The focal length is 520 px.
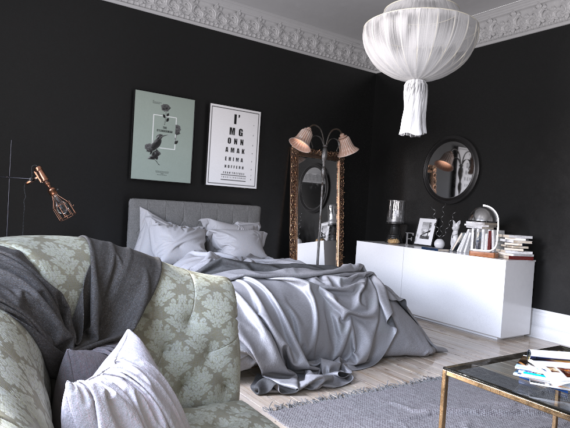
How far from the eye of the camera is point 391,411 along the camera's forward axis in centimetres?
338

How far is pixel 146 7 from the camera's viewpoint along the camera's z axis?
617cm

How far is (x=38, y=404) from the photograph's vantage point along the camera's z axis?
115cm

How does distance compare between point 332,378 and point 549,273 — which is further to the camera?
point 549,273

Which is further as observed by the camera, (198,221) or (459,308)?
(198,221)

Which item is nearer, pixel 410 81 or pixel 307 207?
pixel 410 81

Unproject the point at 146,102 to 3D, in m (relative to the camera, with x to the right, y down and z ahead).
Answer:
(-1.65, -1.33, 6.19)

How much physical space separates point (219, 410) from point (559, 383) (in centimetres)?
144

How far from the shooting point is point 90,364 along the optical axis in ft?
5.02

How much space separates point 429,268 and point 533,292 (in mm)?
1188

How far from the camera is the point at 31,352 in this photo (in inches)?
56.0

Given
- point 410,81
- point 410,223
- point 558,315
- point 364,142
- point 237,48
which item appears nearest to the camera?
point 410,81

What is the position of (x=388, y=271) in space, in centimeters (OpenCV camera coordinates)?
(140, 77, 694)

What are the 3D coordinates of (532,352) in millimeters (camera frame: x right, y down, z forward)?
(1160, 649, 2403)

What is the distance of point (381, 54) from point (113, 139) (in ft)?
12.2

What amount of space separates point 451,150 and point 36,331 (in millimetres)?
6340

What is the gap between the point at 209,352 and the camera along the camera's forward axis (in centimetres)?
231

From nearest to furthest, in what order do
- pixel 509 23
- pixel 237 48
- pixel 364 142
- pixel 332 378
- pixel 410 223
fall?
1. pixel 332 378
2. pixel 509 23
3. pixel 237 48
4. pixel 410 223
5. pixel 364 142

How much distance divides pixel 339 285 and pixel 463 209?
288 cm

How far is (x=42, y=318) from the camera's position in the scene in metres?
1.55

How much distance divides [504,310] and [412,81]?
10.3 feet

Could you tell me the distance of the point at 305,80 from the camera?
7.51 meters

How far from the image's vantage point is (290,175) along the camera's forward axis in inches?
291
